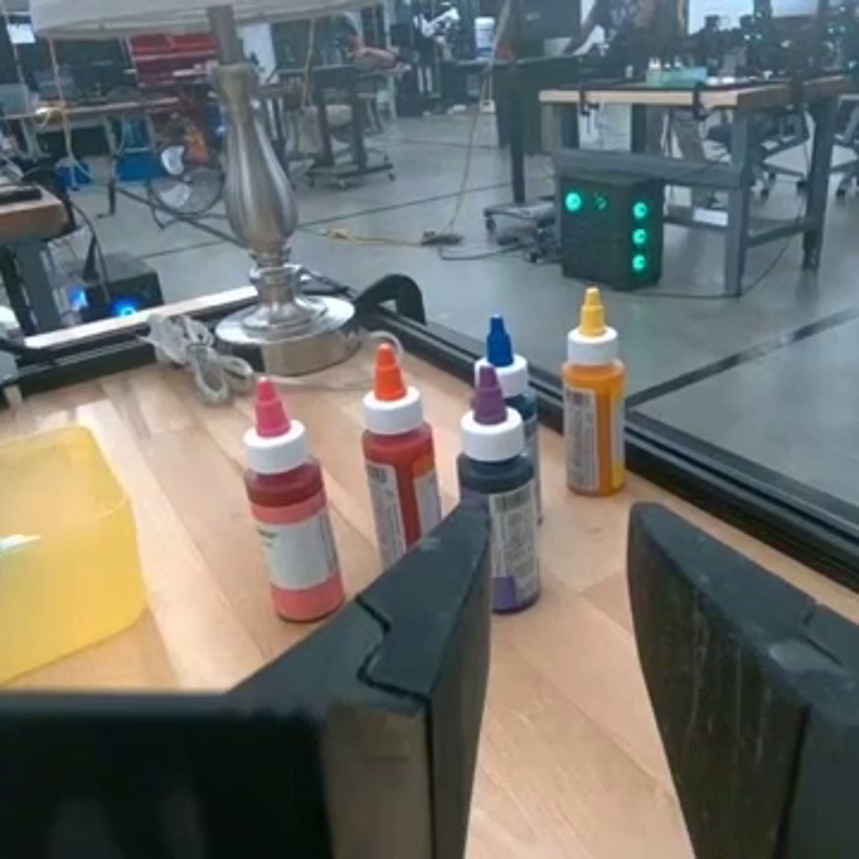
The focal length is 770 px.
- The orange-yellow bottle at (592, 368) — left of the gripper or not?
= no
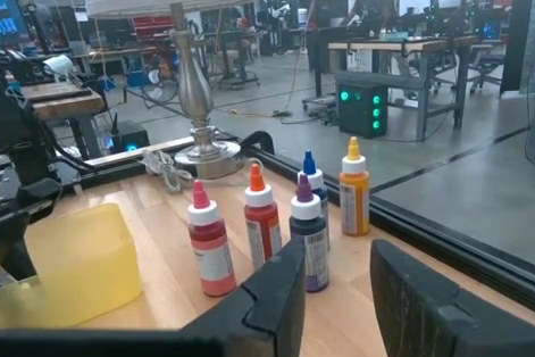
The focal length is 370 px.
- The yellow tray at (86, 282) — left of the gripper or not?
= yes
